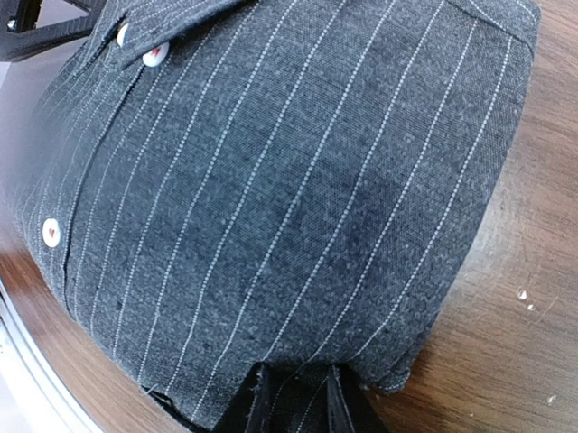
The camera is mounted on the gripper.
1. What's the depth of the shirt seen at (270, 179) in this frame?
Roughly 8.9 cm
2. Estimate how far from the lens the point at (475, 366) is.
Roughly 8.0 cm
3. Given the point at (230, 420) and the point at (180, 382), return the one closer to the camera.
The point at (230, 420)
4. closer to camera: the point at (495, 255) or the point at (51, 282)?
The point at (495, 255)
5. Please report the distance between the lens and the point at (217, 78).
Roughly 9.1 cm
